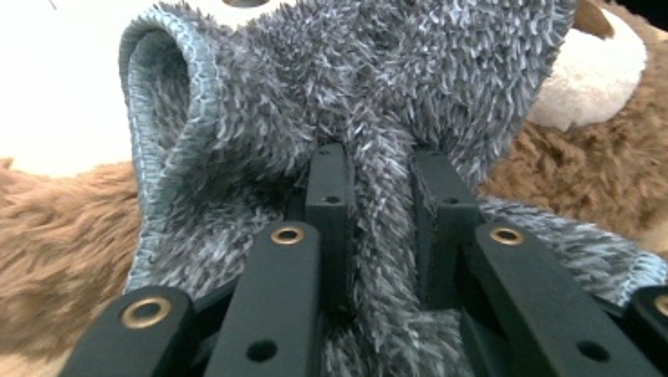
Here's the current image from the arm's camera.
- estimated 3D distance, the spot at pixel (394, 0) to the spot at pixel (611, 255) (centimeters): 10.3
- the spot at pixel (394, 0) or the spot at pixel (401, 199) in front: spot at pixel (401, 199)
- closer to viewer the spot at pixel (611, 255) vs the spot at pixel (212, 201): spot at pixel (611, 255)
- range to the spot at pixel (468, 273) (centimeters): 8.0
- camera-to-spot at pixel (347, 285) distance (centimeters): 9.0
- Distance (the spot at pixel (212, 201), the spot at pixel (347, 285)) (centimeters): 5.1
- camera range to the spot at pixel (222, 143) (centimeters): 10.0
